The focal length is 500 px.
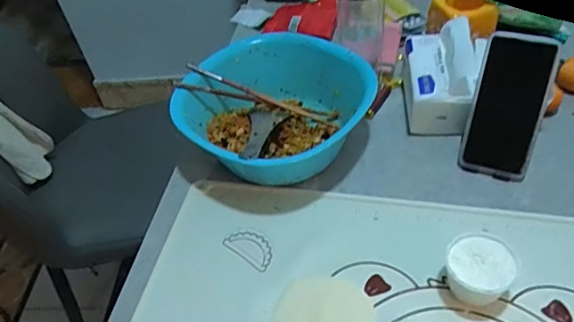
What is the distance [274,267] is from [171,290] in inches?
4.74

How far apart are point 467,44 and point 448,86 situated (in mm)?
59

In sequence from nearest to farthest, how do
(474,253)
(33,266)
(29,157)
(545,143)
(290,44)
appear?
(474,253) → (545,143) → (290,44) → (29,157) → (33,266)

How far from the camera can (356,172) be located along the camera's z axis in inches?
26.75

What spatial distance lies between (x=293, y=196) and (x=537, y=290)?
299 millimetres

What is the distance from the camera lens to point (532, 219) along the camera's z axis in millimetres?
596

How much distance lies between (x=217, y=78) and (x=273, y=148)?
139 mm

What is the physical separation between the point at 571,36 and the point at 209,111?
0.612 m

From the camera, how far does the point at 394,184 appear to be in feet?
2.183

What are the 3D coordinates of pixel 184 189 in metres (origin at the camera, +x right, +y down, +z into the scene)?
(-0.141, 0.038, 0.689)

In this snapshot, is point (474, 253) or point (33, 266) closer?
point (474, 253)

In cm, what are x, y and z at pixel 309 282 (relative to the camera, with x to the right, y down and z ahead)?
(2.5, 13.6, 56.2)

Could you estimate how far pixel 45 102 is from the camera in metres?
1.191

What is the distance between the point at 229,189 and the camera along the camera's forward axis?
67.0 centimetres

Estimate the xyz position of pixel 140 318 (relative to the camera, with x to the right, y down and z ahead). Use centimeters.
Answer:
(-16.1, 17.3, 55.1)

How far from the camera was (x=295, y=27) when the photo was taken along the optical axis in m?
0.924

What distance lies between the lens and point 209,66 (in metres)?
0.735

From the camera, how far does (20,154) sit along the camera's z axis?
1116mm

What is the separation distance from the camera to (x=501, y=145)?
0.632 meters

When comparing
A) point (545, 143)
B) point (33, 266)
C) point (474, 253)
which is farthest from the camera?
point (33, 266)

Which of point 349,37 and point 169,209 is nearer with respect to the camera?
point 169,209

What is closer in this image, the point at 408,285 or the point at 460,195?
the point at 408,285

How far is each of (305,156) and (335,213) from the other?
0.292ft
